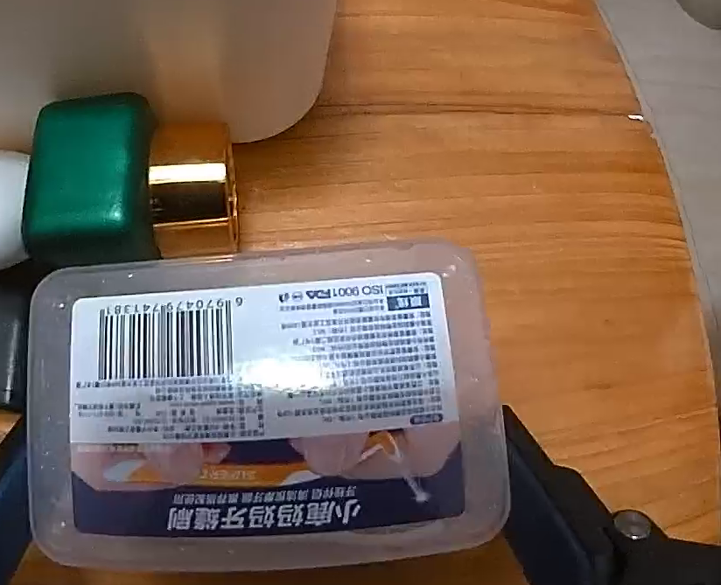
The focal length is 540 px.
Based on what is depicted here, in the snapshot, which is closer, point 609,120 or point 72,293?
point 72,293

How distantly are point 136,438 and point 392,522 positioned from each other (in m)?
0.046

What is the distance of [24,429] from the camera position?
0.087 m

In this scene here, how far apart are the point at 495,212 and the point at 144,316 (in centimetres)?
9.2

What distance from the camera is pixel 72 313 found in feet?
0.294

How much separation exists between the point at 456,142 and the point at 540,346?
0.193 feet

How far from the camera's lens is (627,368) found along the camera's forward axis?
0.132 meters

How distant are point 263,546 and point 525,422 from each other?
2.80 inches

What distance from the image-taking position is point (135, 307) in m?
0.091

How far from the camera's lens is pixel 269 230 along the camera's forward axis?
0.131 meters

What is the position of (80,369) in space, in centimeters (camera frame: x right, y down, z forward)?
(-5.0, 1.4, 8.7)

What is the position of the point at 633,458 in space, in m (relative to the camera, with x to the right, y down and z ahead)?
(0.074, 0.044, 0.126)

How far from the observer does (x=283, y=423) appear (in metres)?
0.088

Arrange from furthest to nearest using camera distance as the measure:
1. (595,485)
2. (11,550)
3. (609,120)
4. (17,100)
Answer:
(609,120)
(595,485)
(17,100)
(11,550)

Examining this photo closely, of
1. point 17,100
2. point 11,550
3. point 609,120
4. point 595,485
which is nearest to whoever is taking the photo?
point 11,550

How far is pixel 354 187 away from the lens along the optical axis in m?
0.137

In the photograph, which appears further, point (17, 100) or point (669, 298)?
point (669, 298)

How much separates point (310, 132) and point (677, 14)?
1.422 meters

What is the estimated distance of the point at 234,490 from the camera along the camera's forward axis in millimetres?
84

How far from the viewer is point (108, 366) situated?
3.45 inches

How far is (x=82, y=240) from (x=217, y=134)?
3.5 cm

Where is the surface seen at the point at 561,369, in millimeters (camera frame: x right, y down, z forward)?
(51, 20, 130)

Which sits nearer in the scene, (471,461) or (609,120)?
(471,461)
